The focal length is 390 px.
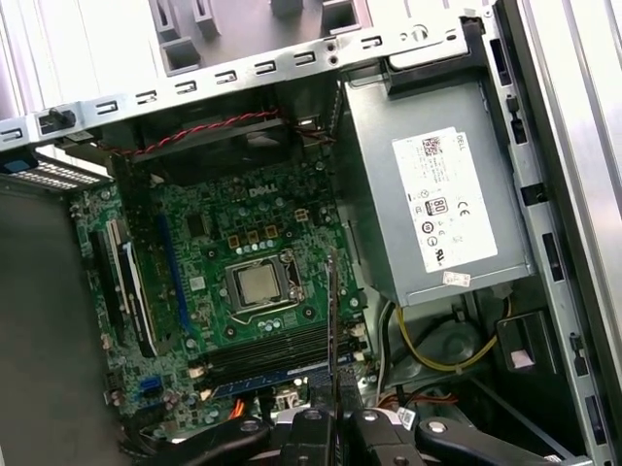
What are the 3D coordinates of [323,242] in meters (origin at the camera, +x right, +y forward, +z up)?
(0.013, 0.360, -0.005)

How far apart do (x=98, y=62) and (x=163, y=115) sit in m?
0.24

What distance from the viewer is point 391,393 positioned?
337 millimetres

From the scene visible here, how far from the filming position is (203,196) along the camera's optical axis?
1.180ft

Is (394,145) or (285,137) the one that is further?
(285,137)

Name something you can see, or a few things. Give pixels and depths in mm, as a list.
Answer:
- blue strip [264, 377]: 343 mm

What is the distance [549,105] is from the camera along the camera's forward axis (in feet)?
0.67

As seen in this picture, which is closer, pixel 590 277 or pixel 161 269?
pixel 590 277

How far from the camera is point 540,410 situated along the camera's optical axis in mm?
260

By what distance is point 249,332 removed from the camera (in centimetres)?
35.7

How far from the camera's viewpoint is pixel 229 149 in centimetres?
25.6

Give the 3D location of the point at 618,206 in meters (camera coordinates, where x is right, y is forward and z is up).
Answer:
(0.164, 0.202, 0.016)

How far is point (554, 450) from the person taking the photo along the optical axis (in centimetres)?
22.8

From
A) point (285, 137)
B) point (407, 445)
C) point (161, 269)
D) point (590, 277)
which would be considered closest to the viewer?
point (407, 445)

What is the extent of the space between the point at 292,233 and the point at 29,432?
243mm

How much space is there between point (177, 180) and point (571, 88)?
25.1 cm

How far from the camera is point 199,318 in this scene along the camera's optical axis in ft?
1.17

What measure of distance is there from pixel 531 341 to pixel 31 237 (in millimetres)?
366
